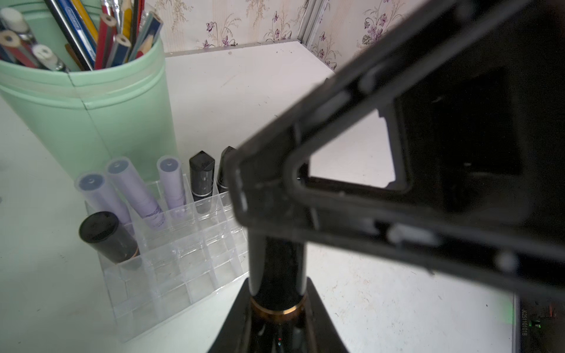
Which is at a greater distance from the camera, the spot at pixel (x=63, y=141) or the spot at pixel (x=174, y=310)? Tell me briefly.
It would be the spot at pixel (x=174, y=310).
From the camera, how far is the spot at pixel (x=66, y=314)? Tell me briefly.
Its depth is about 0.165 metres.
Along the viewing direction, how far away is the spot at pixel (x=335, y=290)? Tell me briefly.
Roughly 0.246 metres from the viewpoint.
Say how much deeper the spot at pixel (x=425, y=297) sits than the spot at pixel (x=115, y=57). Tell me briefly.
0.146 metres farther.
